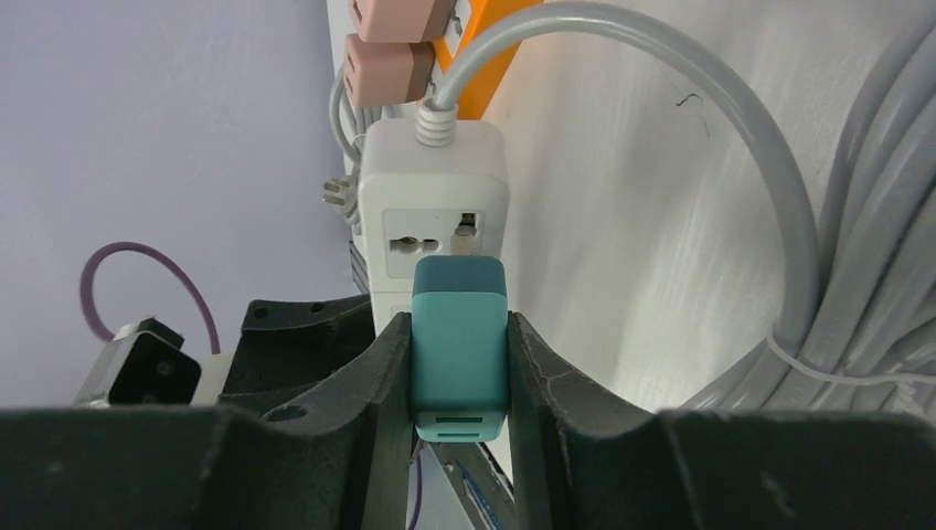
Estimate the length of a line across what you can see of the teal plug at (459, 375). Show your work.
Actual size ≈ 5.1 cm
Edges: (459, 256), (459, 441)
Size in pixels = 441 - 256 = 185 px
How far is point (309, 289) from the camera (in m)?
0.830
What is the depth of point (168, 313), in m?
0.738
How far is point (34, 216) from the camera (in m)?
0.619
